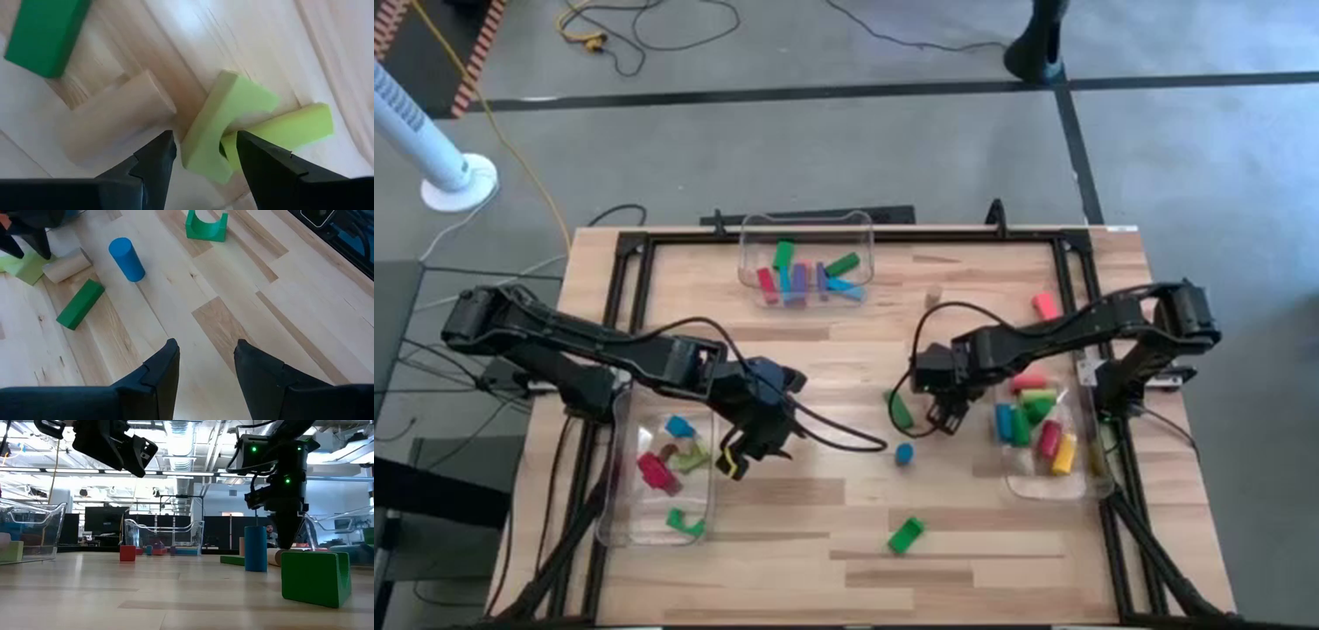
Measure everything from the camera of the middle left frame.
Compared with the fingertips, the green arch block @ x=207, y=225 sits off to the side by 0.7 inches to the right.
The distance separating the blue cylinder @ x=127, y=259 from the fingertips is 7.1 inches.
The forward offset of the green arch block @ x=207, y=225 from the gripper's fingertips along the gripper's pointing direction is 9.1 inches.
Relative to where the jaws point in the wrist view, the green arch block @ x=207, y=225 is 3.5 inches up.
